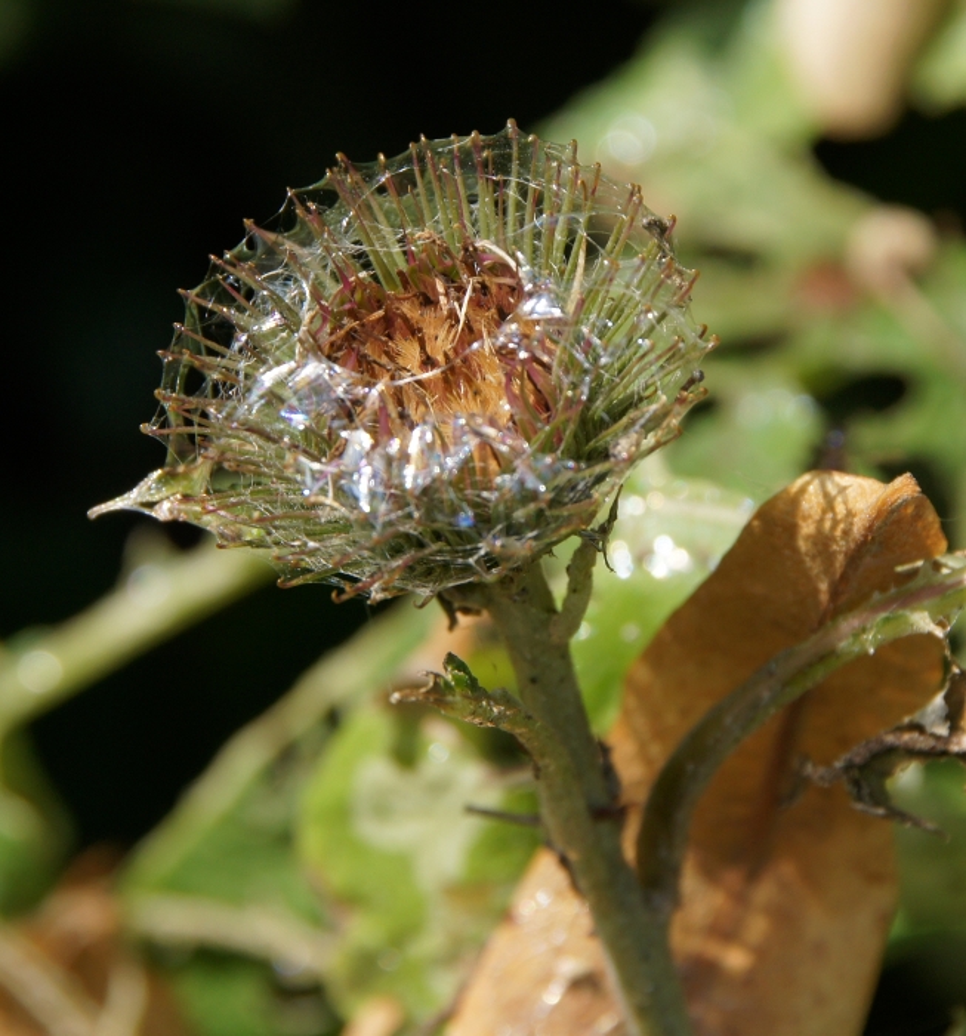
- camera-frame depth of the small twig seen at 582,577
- Around 10.1 cm
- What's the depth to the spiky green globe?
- Around 10.6 cm
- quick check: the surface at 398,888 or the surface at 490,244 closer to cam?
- The surface at 490,244
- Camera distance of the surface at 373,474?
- Around 10.0 cm
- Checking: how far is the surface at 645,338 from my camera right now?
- Around 10.5 cm
